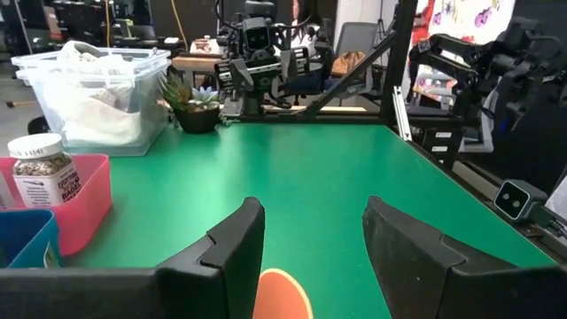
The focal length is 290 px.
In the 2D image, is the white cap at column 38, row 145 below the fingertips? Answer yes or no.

no

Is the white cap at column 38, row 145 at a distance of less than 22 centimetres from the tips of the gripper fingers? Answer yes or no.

no

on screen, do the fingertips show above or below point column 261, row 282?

above

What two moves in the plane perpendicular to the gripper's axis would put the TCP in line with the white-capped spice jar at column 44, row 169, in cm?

left: 28.5 and down: 6.2

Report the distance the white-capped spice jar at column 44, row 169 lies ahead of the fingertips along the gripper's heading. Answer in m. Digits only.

0.204

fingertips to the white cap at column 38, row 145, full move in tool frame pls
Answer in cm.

left: 28.9, down: 3.5 and forward: 20.9

